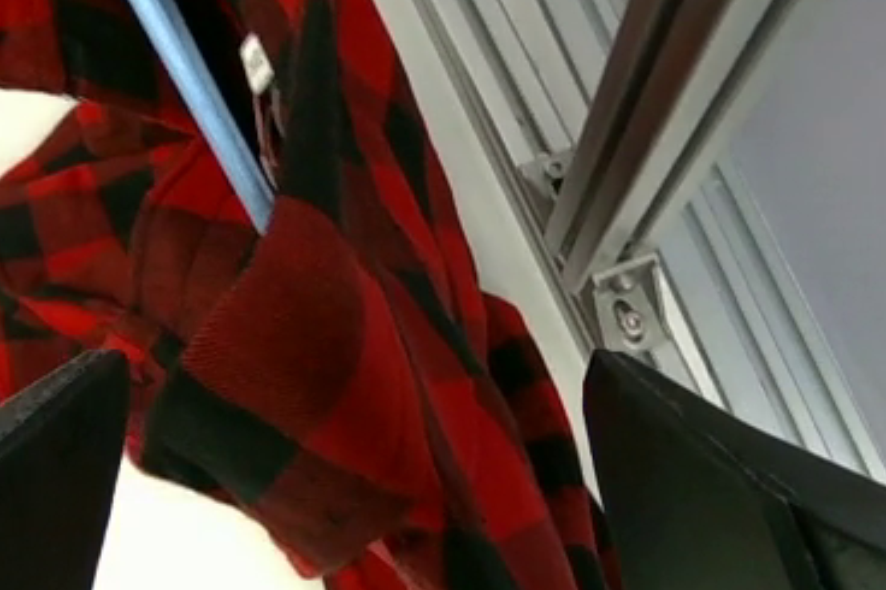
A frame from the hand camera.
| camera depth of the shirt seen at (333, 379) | 14.3 centimetres |
